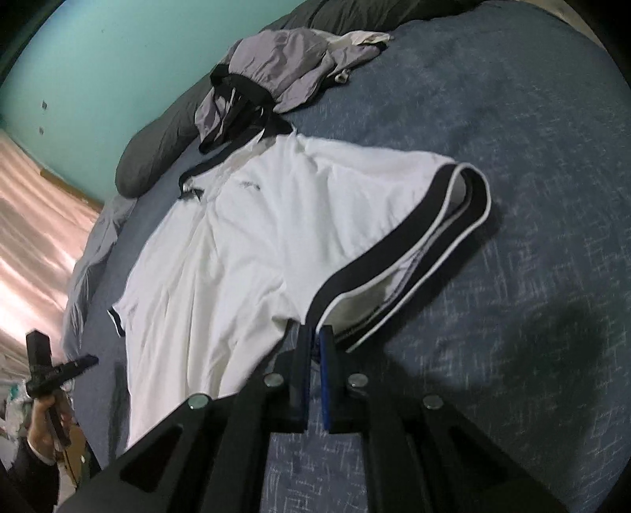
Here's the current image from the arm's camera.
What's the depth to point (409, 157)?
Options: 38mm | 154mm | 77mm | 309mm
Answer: 154mm
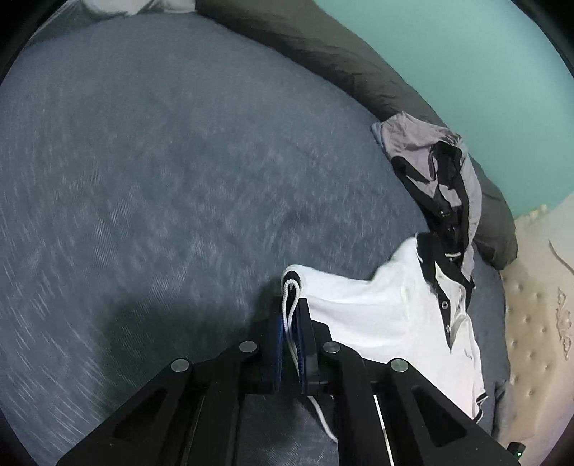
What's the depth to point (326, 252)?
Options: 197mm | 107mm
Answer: 197mm
